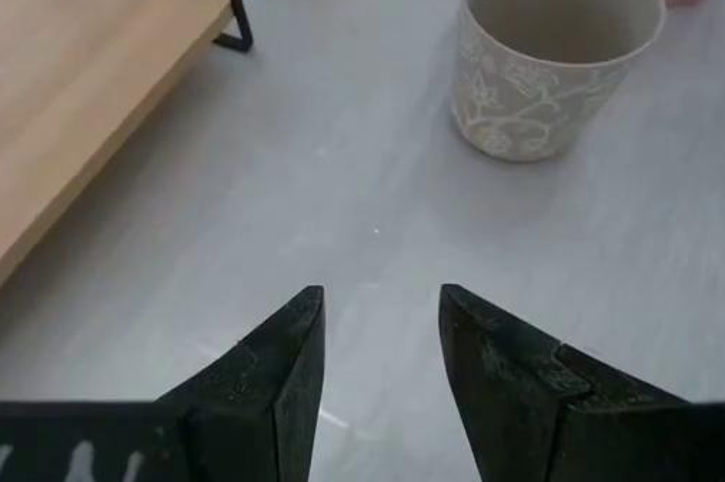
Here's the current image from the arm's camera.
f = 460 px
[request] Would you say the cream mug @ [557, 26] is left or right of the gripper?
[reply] right
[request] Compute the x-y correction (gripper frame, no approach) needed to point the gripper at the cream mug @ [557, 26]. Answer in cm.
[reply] 13.0 centimeters right, 7.9 centimeters up
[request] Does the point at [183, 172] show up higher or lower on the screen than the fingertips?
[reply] higher
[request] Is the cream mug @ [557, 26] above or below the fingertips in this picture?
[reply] above
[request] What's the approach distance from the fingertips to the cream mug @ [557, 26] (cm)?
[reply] about 22.6 centimeters
